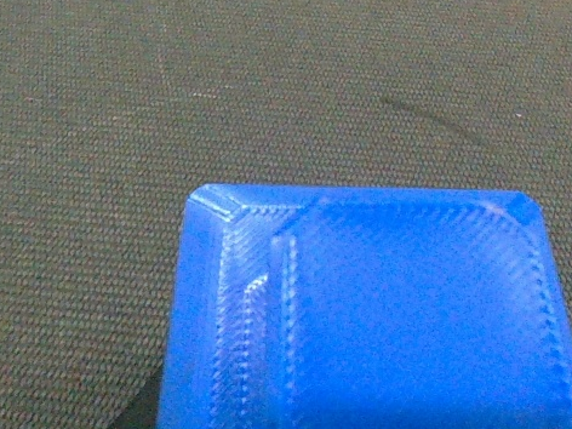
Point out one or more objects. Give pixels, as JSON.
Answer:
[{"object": "thin dark wire", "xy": [441, 124]}]

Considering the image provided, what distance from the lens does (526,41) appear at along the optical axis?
0.18 meters

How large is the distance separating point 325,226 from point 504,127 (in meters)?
0.12

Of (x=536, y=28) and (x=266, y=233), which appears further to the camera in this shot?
(x=536, y=28)

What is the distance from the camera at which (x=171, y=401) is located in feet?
0.20

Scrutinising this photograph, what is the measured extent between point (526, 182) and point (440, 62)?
0.174ft

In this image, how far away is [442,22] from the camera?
0.18m

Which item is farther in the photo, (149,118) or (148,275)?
(149,118)

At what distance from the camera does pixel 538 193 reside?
0.14 meters

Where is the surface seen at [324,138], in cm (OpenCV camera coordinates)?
(1.2, -2.3, 15.1)

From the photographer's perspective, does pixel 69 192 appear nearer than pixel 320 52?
Yes

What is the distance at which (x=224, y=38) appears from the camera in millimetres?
172

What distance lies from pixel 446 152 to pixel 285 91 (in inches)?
2.15

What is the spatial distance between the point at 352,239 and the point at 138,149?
4.06 inches

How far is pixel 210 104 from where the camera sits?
0.16 m

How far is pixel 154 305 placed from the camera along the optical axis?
0.12m

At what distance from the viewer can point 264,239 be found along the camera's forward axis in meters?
0.07

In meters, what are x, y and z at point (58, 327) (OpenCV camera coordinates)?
(-0.055, 0.028, 0.120)
